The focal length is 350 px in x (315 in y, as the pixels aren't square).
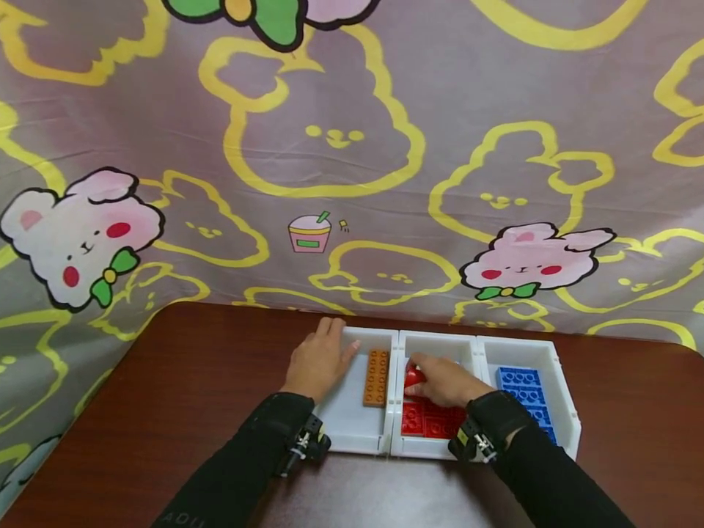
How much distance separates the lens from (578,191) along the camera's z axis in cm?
37.6

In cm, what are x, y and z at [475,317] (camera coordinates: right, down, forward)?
(22.2, 10.6, 61.0)

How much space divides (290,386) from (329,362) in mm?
58

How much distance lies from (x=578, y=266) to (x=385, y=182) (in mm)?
327

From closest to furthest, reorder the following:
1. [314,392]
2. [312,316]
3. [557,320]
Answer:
1. [314,392]
2. [557,320]
3. [312,316]

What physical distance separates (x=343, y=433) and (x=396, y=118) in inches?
16.93

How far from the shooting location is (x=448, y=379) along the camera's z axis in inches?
17.34

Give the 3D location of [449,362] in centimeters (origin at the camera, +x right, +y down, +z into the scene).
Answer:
(13.4, 14.9, 46.7)

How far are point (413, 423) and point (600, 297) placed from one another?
0.356m

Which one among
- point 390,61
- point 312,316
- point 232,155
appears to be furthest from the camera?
point 312,316

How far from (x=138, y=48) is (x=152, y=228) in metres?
0.296

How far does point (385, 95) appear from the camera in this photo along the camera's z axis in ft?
1.024

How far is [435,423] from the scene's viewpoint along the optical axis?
49.0 centimetres

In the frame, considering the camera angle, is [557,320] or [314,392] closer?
[314,392]

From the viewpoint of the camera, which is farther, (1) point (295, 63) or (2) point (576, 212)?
(2) point (576, 212)

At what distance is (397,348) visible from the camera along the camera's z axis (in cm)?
51.8

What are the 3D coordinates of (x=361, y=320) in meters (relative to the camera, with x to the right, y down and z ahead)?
(0.018, 0.117, 0.661)

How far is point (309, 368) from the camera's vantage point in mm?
460

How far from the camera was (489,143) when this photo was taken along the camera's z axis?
1.136ft

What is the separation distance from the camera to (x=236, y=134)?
359 mm

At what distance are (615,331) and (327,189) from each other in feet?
1.934

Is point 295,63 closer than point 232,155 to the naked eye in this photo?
Yes

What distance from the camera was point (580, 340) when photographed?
1.998 feet
